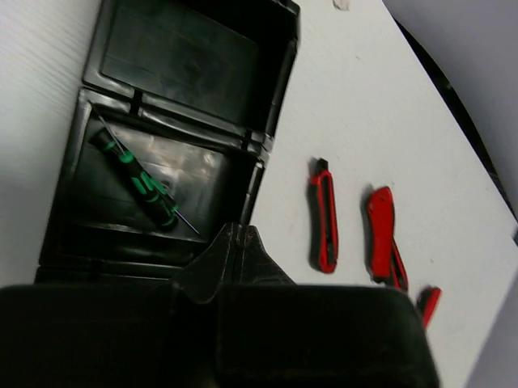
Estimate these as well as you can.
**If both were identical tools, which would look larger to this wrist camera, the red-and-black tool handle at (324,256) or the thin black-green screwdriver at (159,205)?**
the thin black-green screwdriver

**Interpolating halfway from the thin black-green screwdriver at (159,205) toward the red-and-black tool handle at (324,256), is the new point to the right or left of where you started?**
right

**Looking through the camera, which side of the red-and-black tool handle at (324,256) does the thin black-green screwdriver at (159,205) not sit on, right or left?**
right

